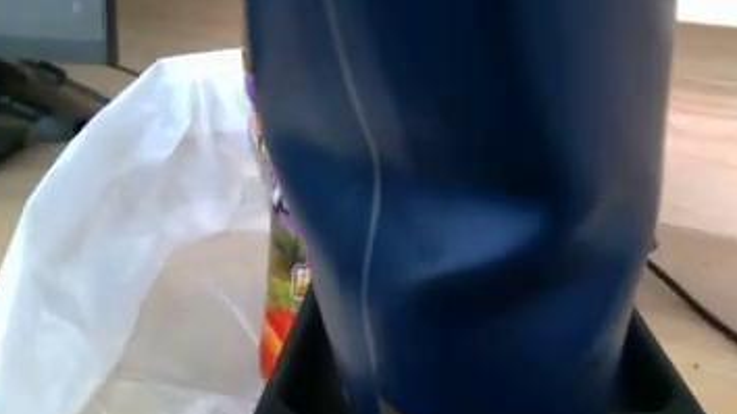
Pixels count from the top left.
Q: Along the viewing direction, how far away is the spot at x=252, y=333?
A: 0.35 m
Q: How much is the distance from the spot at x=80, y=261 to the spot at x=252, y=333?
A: 0.10 m
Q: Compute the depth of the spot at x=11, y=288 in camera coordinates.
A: 0.25 m
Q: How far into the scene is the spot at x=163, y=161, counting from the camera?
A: 0.34 m
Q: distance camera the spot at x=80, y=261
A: 0.29 m
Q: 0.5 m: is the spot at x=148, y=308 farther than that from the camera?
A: no
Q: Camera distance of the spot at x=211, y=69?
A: 0.33 m
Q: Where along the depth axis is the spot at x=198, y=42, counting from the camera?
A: 0.58 m
